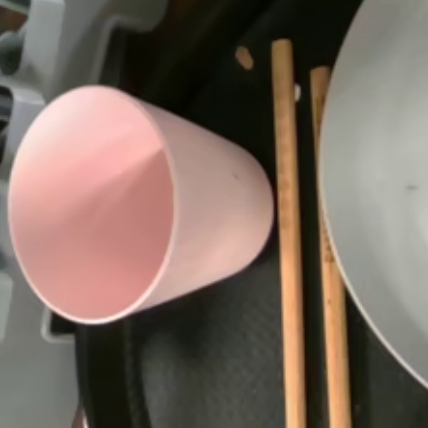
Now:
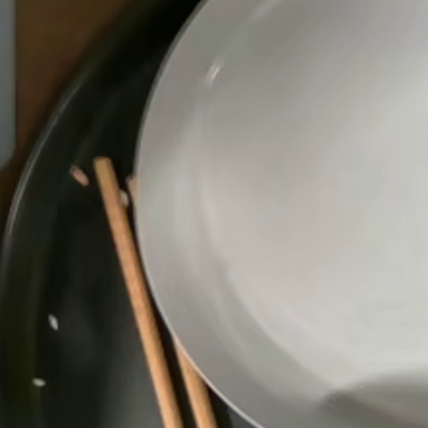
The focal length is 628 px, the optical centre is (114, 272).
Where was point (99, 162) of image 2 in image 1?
[278, 44]
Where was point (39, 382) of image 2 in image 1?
hidden
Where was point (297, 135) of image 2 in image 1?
out of view
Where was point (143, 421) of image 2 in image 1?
[252, 347]
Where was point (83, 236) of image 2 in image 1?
[229, 129]
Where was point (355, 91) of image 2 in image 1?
out of view
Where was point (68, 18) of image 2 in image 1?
out of view
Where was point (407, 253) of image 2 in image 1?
out of view
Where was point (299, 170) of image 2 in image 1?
out of view
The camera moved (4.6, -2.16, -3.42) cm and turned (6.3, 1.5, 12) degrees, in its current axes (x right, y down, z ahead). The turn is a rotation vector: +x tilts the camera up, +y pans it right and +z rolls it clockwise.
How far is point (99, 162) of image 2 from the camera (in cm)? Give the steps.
Match in image 1: (278, 44)
Lens distortion: small
Corrected for the turn = (278, 44) rotated by (-6.3, -1.5, -12) degrees = (213, 94)
Shift in x = 213 - 99 = 114 px
Pixels from centre = 213 - 114 = 99 px
Depth = (focal length * move right - pixels from centre * move ahead) / shift = (628 * 4.6 - 99 * (-3.42)) / 114 = (2888.8 - (-338.58)) / 114 = 3227.38 / 114 = 28.3 cm
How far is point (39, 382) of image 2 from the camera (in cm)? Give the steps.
Match in image 1: hidden, so can't triangulate
Depth ~ 33.6 cm
